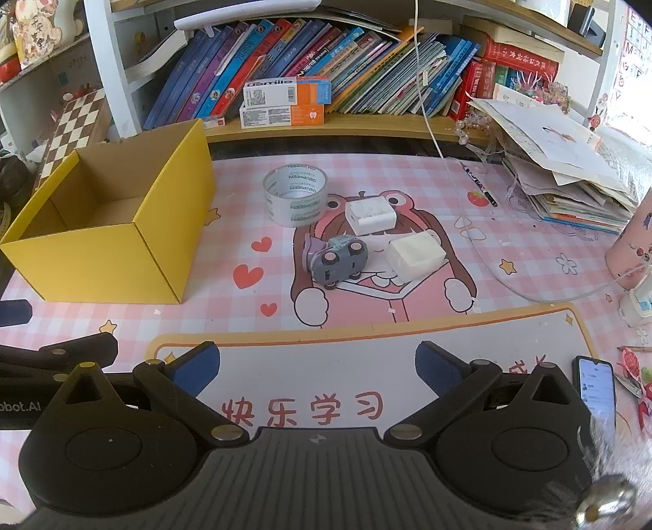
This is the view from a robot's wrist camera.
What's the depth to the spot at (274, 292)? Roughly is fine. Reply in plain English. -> The spot at (274, 292) sits 31 centimetres from the camera.
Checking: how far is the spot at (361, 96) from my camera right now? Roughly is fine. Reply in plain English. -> From the viewpoint of this photo, the spot at (361, 96) is 50 centimetres away.
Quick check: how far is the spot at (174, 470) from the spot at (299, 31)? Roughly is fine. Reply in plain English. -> distance from the spot at (174, 470) to the spot at (299, 31) is roughly 57 centimetres
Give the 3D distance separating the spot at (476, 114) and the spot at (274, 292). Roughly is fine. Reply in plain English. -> Going straight from the spot at (476, 114) to the spot at (274, 292) covers 55 centimetres.
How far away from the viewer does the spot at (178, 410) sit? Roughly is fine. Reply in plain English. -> From where the picture was taken, the spot at (178, 410) is about 6 centimetres away.
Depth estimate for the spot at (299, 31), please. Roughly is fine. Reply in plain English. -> The spot at (299, 31) lies at roughly 40 centimetres from the camera.
